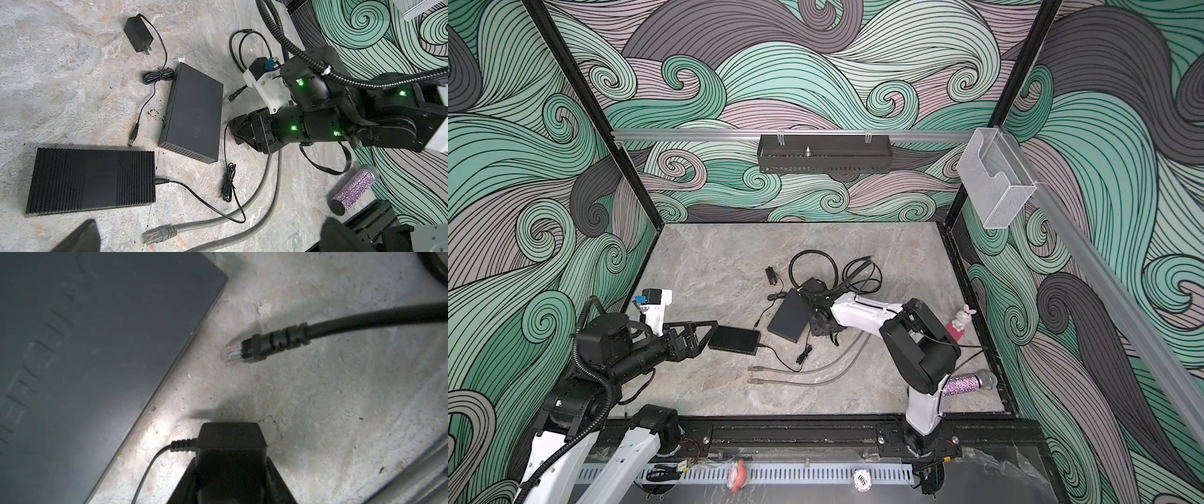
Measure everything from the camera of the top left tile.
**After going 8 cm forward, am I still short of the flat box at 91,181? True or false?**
true

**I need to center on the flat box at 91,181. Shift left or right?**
Left!

